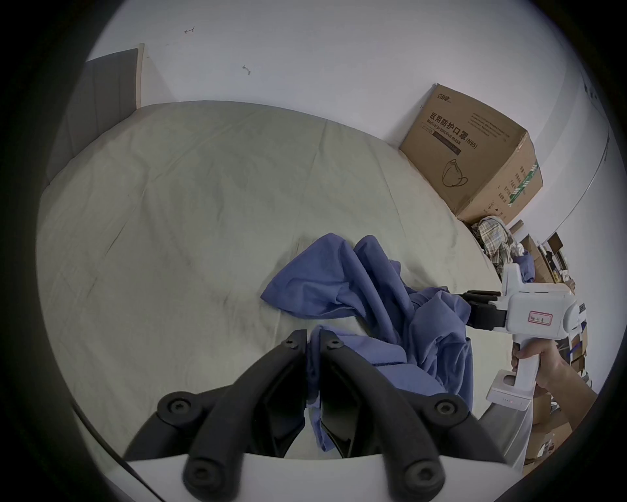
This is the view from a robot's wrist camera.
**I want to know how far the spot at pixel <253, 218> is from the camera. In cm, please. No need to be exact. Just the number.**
26

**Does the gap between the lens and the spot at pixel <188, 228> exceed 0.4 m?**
Nope.

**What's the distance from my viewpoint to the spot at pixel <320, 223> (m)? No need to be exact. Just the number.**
0.29

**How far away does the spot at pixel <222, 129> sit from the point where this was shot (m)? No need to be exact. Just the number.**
0.40

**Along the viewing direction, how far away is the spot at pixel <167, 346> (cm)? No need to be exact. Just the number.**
13

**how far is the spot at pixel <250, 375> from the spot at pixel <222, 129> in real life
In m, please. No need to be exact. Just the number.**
0.57

